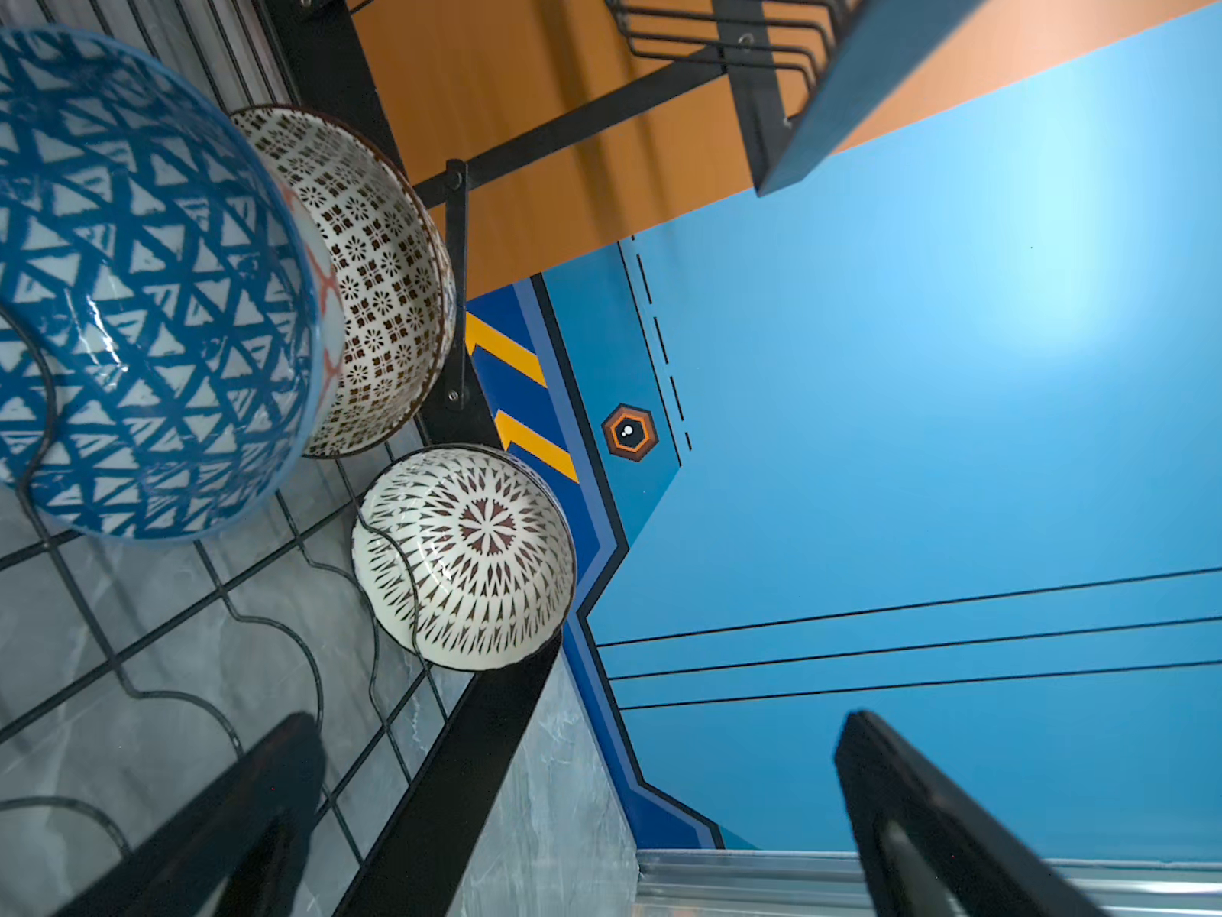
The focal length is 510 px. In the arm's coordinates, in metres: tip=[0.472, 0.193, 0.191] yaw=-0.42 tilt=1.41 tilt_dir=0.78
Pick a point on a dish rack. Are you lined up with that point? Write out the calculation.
Dish rack: pixel (444, 795)
Where the gripper would land if lowered vertically: (56, 795)
Offset right in the image ≈ 0.132 m
Offset up in the image ≈ 0.016 m
Image right, in the arm's axes = (cos(yaw), sin(yaw)) = (cos(-0.42), sin(-0.42)) = (0.913, -0.408)
Image up, in the arm's axes = (-sin(yaw), cos(yaw)) = (0.408, 0.913)
Move = offset right × image right + offset up × image up = 0.132 × (0.913, -0.408) + 0.016 × (0.408, 0.913) = (0.127, -0.039) m
Target = tip + move = (0.472, 0.193) + (0.127, -0.039) = (0.599, 0.154) m
Distance to move = √(0.127² + (-0.039)²) = 0.133 m
Lined up (within 0.02 m)? 0.133 ≥ 0.02, so no
